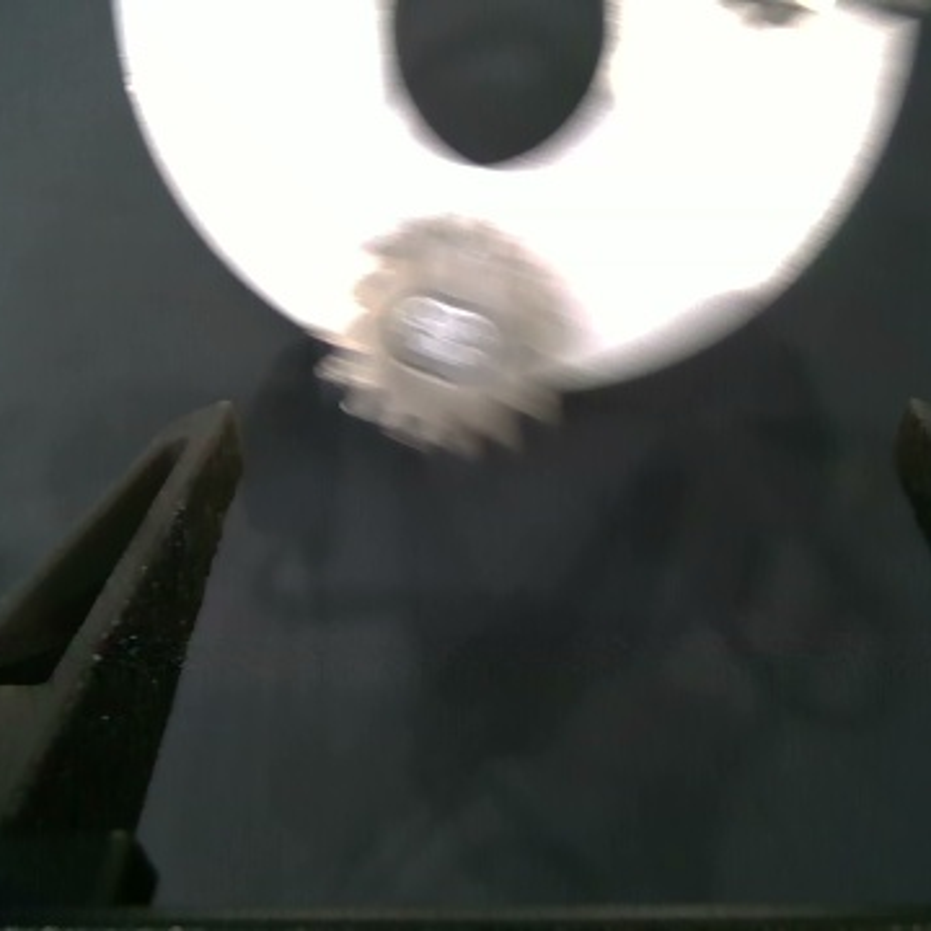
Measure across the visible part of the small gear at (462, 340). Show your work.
Actual size ≈ 4.0 cm
Opposite edges: (355, 295), (538, 373)
Size in pixels = √((538 - 355)² + (373 - 295)²) = 199 px
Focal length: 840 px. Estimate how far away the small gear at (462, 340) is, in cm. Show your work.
Distance = focal length · actual size / size in pixels = 840 · 4.0 / 199 = 16.9 cm
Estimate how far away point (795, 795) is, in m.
0.213
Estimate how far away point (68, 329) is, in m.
0.182
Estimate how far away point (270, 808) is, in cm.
22.2
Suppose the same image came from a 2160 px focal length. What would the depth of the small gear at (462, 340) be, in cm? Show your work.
Distance = focal length · actual size / size in pixels = 2160 · 4.0 / 199 = 43.4 cm
